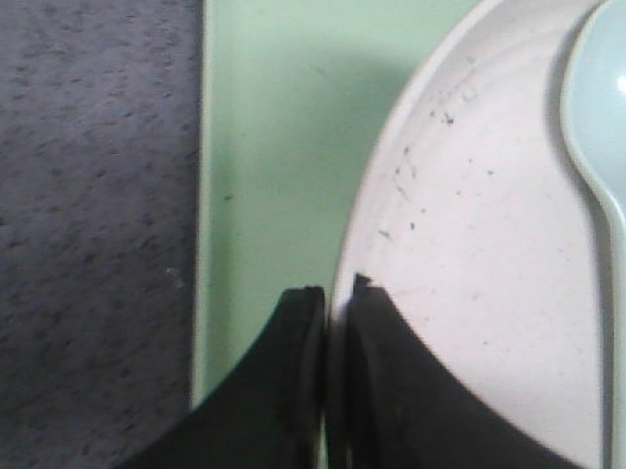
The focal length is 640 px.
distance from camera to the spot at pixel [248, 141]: 27.2 cm
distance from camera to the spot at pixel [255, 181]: 27.0 cm
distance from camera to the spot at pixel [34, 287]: 22.2 cm
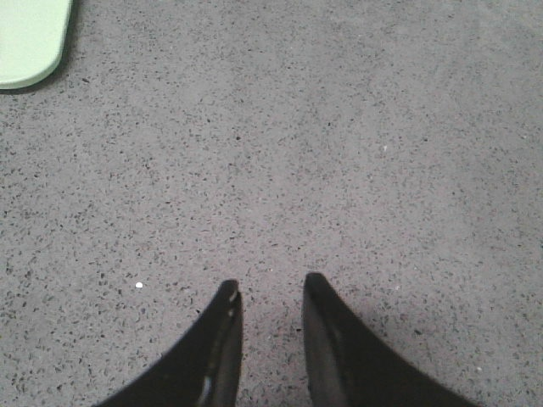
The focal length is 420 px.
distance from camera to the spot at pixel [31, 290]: 23.9 cm
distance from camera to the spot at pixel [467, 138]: 33.5 cm
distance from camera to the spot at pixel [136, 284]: 24.7 cm
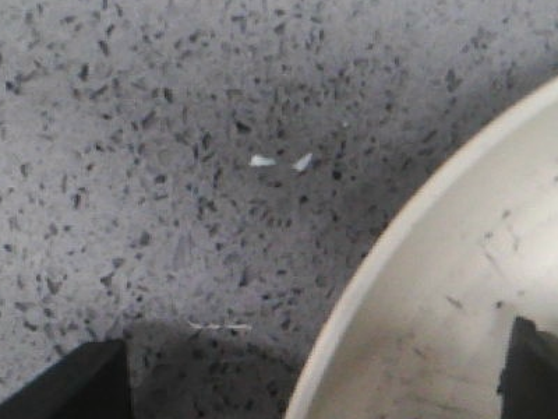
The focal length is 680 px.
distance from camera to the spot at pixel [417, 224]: 10.8 cm
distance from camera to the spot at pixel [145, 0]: 14.1 cm
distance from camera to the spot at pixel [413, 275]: 11.8 cm
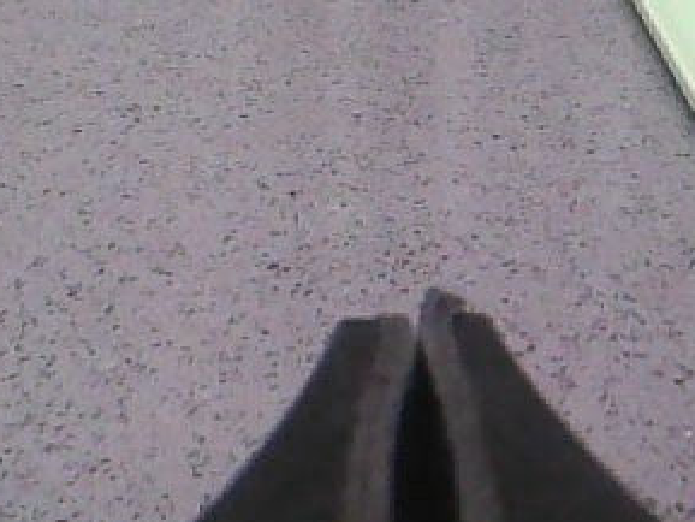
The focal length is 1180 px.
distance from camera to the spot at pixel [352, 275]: 32.6 cm
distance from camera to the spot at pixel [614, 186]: 35.9 cm
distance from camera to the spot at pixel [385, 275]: 32.6 cm
